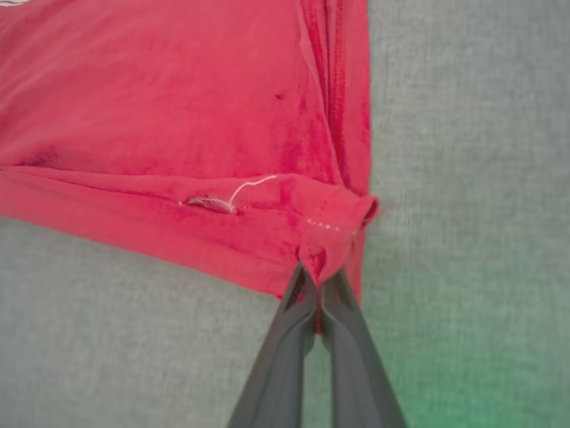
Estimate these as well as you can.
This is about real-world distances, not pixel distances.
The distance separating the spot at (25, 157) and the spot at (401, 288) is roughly 251 millimeters.
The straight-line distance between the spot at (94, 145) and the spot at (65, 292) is 93 millimeters.
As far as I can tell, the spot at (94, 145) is 195 millimeters from the camera.
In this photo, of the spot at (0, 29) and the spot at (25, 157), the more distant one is the spot at (0, 29).
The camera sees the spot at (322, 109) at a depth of 151 millimeters.
